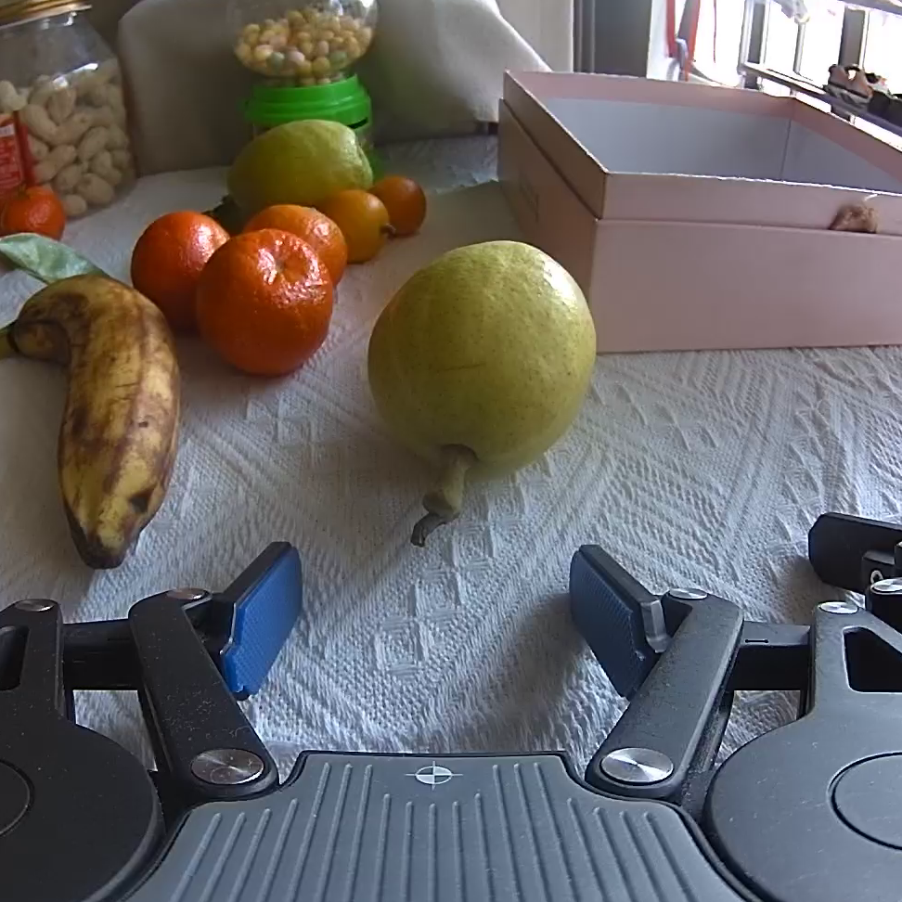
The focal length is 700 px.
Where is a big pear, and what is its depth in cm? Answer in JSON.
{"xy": [482, 358], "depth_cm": 16.4}
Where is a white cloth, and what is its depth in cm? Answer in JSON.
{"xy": [662, 452], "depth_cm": 20.4}
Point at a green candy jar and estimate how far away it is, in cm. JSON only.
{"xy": [304, 35], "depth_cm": 34.8}
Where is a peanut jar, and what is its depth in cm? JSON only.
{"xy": [45, 105], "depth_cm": 34.1}
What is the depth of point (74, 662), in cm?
8.5
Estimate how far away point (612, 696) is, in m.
0.138
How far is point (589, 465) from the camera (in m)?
0.200
